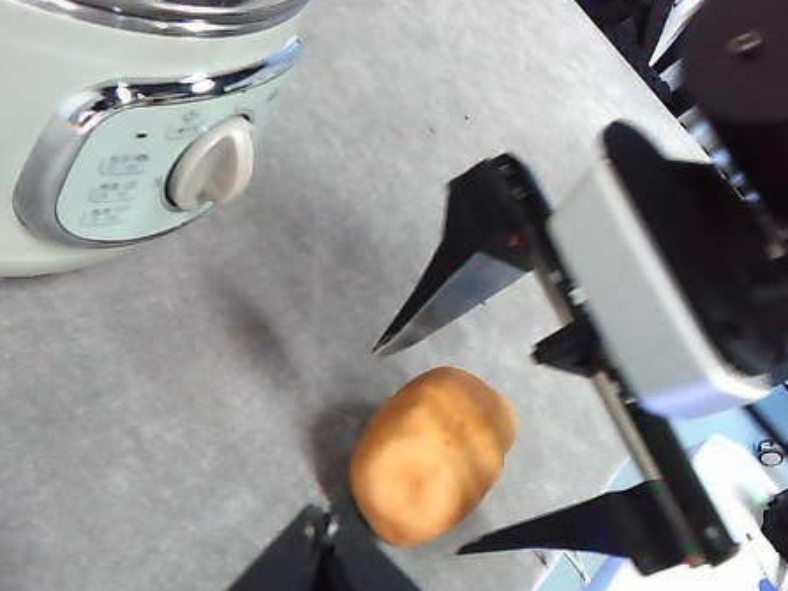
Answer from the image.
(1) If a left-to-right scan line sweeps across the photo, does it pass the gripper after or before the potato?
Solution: Before.
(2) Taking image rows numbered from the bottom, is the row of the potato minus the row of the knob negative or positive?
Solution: Negative.
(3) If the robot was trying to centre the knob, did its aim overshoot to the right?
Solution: Yes.
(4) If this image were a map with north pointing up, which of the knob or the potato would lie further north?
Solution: The knob.
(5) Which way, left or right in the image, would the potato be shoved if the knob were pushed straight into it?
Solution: Right.
